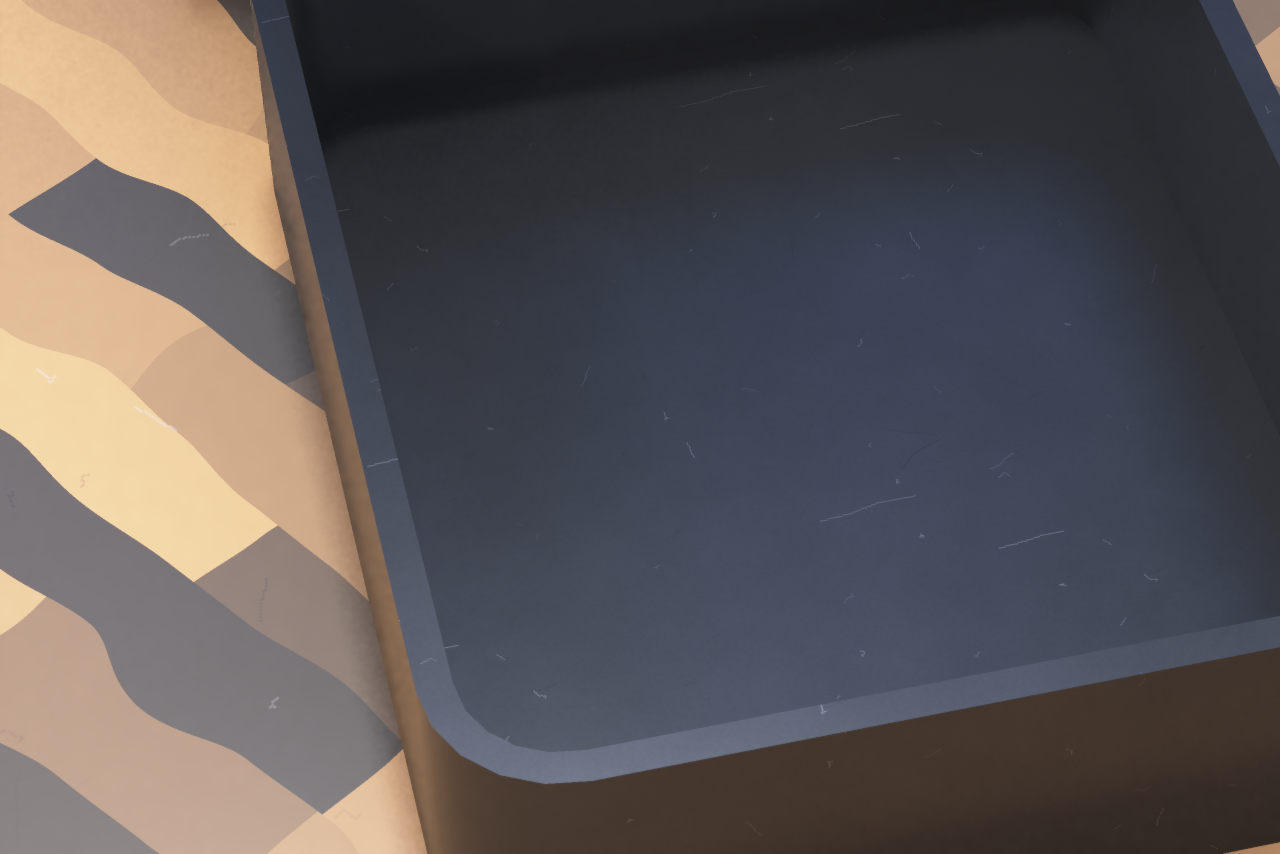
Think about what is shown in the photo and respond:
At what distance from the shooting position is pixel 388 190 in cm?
96.8

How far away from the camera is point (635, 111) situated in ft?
3.233

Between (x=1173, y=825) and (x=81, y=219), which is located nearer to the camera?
(x=1173, y=825)

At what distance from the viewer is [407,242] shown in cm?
95.5

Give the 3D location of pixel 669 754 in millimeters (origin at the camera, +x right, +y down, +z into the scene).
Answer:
(6, 66, 763)

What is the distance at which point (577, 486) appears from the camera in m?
0.901

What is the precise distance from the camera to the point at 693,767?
2.504 feet

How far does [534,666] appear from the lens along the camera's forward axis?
0.865m

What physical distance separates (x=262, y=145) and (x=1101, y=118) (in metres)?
0.218

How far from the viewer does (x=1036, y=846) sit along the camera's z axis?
0.813 meters

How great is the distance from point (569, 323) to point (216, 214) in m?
0.100

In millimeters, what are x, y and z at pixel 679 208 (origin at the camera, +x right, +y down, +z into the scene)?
(10, -55, 962)

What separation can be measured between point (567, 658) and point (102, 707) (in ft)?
0.349

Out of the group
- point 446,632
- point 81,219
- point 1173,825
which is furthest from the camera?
point 81,219

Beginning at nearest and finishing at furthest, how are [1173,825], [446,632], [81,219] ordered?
[1173,825], [446,632], [81,219]

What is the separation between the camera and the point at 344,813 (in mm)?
843

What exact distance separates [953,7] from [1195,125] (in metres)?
0.103

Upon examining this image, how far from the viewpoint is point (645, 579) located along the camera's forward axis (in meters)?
0.882

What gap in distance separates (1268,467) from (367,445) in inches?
8.82

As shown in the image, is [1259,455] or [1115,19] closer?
[1259,455]

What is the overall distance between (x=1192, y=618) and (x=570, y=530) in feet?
0.480

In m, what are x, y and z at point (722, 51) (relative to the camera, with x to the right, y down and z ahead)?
(0.022, -0.099, 1.000)

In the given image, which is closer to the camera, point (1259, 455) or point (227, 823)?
point (227, 823)
